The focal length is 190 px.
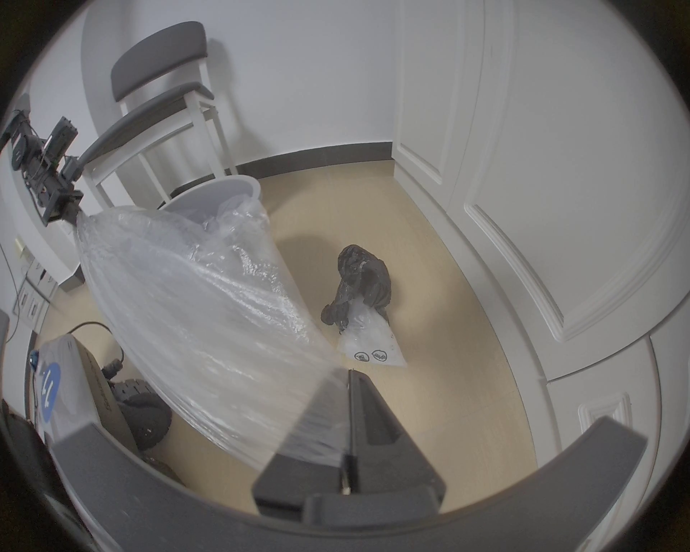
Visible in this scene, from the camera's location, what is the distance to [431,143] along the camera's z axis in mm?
375

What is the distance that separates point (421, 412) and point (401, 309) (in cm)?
19.0

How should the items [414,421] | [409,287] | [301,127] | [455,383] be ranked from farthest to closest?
1. [301,127]
2. [409,287]
3. [455,383]
4. [414,421]

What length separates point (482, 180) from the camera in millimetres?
263

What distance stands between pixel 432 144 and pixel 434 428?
1.943ft

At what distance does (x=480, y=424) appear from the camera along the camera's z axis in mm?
214

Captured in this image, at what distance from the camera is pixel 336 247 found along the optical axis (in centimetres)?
47.1

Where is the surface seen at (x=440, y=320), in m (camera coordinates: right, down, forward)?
(0.191, 0.086, 0.338)

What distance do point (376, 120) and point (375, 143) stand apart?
10.6 centimetres

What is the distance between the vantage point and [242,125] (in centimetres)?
59.1

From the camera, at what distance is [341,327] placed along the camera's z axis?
28.3 cm

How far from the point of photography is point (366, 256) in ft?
0.837

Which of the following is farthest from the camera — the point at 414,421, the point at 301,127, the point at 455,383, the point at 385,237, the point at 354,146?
the point at 354,146

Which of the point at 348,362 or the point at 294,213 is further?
the point at 294,213

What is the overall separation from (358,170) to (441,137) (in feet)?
1.607

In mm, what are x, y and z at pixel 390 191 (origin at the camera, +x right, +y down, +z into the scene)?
(169, -313, 637)

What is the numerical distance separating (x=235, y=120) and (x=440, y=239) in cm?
91.6

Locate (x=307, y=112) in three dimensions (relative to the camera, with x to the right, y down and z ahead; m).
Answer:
(-0.156, -0.686, 0.612)

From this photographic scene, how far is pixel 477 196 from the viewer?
0.287 meters

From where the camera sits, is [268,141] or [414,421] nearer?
[414,421]

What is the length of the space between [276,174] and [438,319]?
900mm

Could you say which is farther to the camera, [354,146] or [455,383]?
[354,146]

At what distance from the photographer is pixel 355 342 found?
0.277 metres
